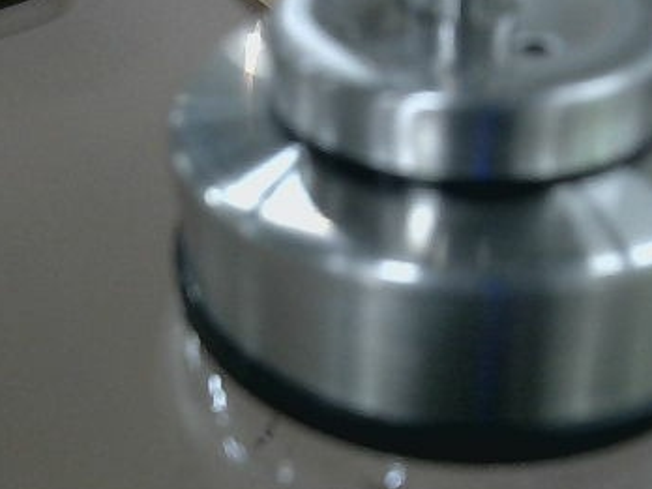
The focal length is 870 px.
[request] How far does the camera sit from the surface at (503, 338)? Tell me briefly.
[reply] I'd say 28 cm.
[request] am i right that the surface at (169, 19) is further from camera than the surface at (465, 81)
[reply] yes
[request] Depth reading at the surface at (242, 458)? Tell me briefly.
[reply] It's 27 cm away.
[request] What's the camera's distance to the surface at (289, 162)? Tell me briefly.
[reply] Roughly 32 cm.
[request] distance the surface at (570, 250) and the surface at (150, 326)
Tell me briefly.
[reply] Estimated: 15 cm.
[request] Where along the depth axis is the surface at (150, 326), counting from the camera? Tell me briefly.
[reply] Roughly 31 cm.
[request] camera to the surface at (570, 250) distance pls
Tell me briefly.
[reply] Depth: 30 cm.
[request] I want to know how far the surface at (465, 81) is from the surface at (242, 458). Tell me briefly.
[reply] Around 15 cm, point to point.
